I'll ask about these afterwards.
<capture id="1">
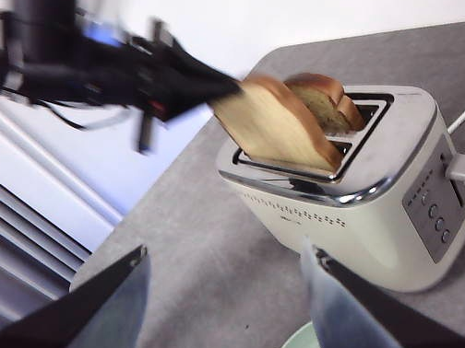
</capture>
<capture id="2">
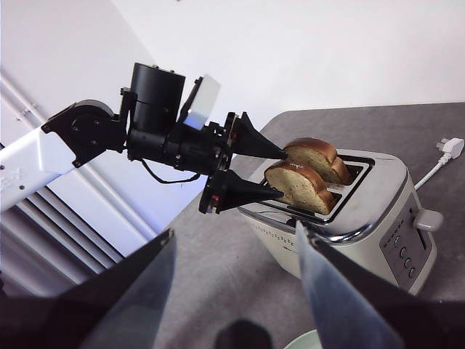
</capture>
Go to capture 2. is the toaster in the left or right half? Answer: right
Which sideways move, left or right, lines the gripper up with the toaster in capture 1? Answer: right
